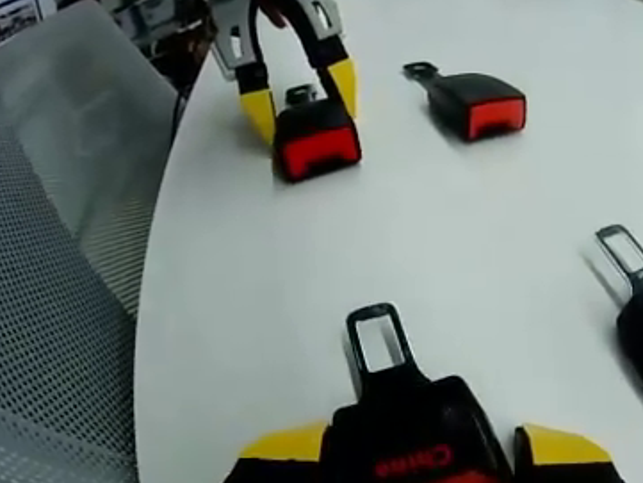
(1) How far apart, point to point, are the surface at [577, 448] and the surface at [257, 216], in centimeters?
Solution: About 20.7 centimeters
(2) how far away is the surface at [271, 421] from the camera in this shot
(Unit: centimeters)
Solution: About 14.3 centimeters
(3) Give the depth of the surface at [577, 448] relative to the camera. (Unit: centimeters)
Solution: About 7.1 centimeters
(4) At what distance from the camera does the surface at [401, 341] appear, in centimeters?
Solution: About 14.7 centimeters
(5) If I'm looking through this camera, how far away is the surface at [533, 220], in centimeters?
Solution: About 17.7 centimeters
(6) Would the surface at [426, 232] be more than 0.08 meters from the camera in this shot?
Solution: Yes
